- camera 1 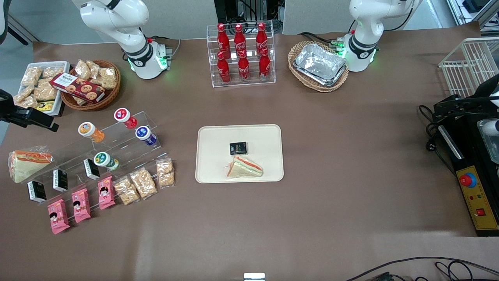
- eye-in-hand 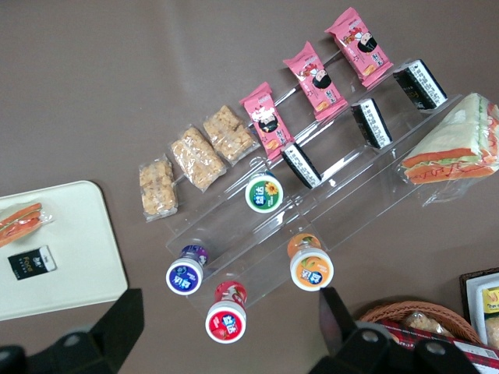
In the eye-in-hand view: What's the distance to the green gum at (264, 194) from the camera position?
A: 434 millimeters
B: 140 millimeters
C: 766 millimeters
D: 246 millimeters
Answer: A: 434 millimeters
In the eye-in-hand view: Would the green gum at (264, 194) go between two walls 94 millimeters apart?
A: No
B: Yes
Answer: B: Yes
